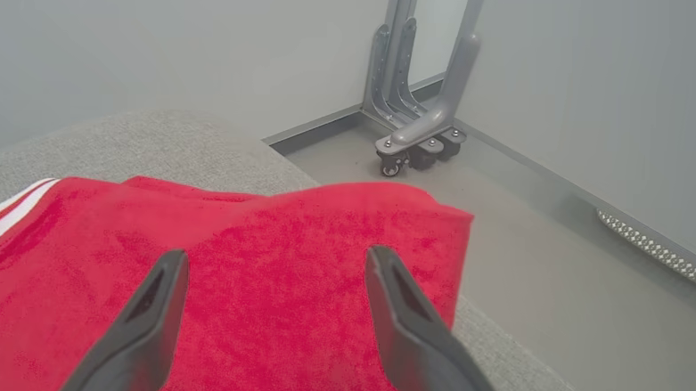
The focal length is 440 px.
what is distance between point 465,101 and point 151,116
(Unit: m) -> approx. 0.666 m
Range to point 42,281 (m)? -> approx. 0.172 m
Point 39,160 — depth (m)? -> approx. 0.278 m
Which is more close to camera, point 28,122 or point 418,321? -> point 418,321
